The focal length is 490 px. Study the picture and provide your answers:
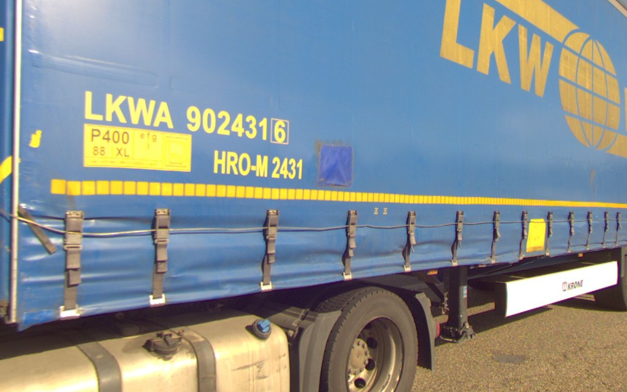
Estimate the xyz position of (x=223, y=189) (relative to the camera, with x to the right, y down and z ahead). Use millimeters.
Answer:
(-477, -30, 2560)

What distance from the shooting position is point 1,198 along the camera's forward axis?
171 centimetres

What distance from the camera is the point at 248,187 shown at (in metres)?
2.39

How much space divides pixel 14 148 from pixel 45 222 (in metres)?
0.28

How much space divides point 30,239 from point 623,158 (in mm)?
7046

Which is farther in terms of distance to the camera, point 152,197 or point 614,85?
point 614,85

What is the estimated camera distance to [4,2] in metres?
1.73

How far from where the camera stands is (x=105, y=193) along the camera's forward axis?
6.25ft

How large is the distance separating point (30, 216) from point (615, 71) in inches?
271

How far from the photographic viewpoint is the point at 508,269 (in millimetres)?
5461

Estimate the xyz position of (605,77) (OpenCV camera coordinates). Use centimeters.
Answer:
(349, -137, 614)

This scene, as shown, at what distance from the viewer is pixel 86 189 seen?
72.1 inches

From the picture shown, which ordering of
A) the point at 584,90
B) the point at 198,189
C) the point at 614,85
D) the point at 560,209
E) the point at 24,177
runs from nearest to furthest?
the point at 24,177, the point at 198,189, the point at 560,209, the point at 584,90, the point at 614,85

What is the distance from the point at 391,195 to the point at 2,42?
251 centimetres

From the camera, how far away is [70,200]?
1.98 metres

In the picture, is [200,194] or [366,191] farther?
[366,191]

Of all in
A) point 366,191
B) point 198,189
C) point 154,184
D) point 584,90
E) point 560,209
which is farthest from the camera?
point 584,90

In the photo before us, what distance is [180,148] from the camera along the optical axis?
2525 millimetres

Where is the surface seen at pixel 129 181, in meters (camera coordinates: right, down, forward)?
(-0.76, -0.06, 1.98)

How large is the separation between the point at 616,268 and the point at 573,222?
1938mm

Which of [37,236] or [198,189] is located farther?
[198,189]

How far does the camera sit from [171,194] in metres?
2.10

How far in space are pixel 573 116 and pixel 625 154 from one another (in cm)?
195
